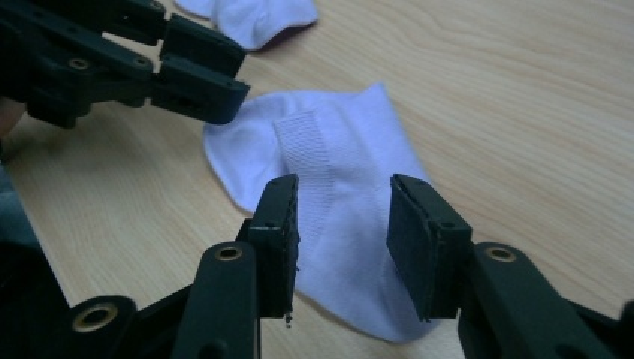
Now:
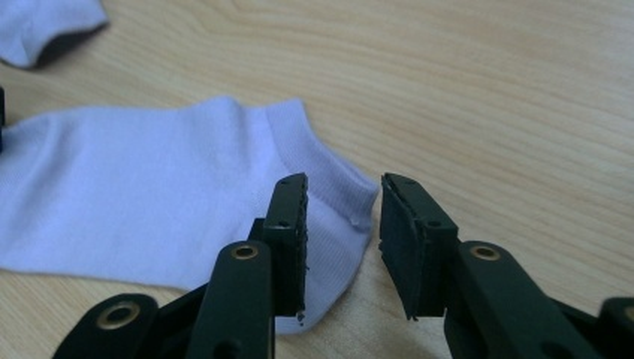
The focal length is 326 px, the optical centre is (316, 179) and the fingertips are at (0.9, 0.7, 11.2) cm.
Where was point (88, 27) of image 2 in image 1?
[305, 24]
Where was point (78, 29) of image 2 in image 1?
[299, 24]
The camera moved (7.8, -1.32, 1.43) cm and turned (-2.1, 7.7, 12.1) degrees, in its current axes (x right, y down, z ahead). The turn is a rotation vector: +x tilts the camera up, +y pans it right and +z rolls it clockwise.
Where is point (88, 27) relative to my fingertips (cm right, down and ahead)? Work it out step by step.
Match in image 1: (305, 24)
Lens distortion: small
With the camera's turn undone = (305, 24) rotated by (2.1, -7.7, -12.1) degrees = (225, 16)
Parallax in x = 225 - 88 = 137 px
Pixels from centre = 225 - 316 = -91 px
Depth = (focal length * move right - pixels from centre * move ahead) / parallax = (326 * 7.8 - (-91) * 1.43) / 137 = (2542.8 - (-130.13)) / 137 = 2672.93 / 137 = 19.5 cm
Right of the camera: about -13.8 cm
Down from the camera: about -9.2 cm
Offset = (right, down, depth) - fingertips = (-13.8, -9.2, 19.5) - (0.9, 0.7, 11.2) = (-14.7, -9.9, 8.3) cm
Would the fingertips close on that exact spot? no
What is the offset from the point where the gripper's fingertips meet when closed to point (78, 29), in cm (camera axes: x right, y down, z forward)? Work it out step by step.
Match in image 1: (299, 24)
Lens distortion: small
With the camera's turn undone = (299, 24) rotated by (2.1, -7.7, -12.1) degrees = (219, 17)
Parallax in x = 219 - 78 = 141 px
Pixels from centre = 219 - 316 = -97 px
Depth = (focal length * move right - pixels from centre * move ahead) / parallax = (326 * 7.8 - (-97) * 1.43) / 141 = (2542.8 - (-138.71)) / 141 = 2681.51 / 141 = 19.0 cm
Right of the camera = (x - centre x) * depth / focal length = (78 - 316) * 19.0 / 326 = -13.9 cm
Down from the camera = (y - centre y) * depth / focal length = (29 - 179) * 19.0 / 326 = -8.7 cm
Offset = (right, down, depth) - fingertips = (-13.9, -8.7, 19.0) - (0.9, 0.7, 11.2) = (-14.8, -9.4, 7.8) cm
Would the fingertips close on that exact spot? no
